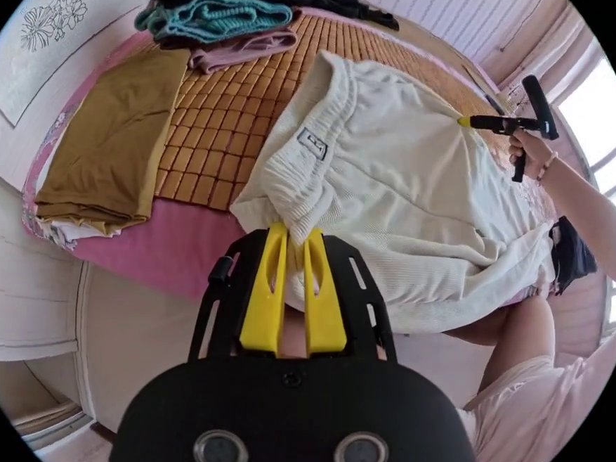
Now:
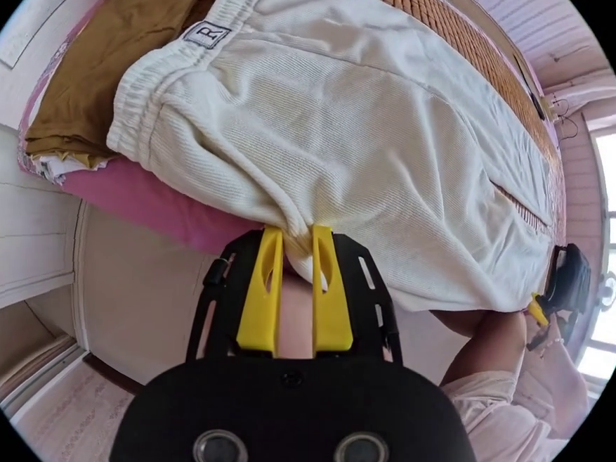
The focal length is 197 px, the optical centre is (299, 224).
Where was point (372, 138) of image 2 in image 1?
[342, 185]
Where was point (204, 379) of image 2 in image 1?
on the gripper
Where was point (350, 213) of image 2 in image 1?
hidden
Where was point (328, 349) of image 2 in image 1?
on the gripper
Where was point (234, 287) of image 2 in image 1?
on the gripper
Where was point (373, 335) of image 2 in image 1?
on the gripper
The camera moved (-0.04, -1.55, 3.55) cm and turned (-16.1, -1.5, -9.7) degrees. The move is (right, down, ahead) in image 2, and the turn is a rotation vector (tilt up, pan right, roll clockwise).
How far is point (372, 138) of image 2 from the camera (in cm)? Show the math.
Same point in image 1: (342, 185)
Lens distortion: too large to triangulate
Depth by eye ≈ 17.1 cm
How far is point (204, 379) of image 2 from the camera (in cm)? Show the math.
Same point in image 1: it moves with the camera, so can't triangulate
Depth by eye ≈ 4.3 cm
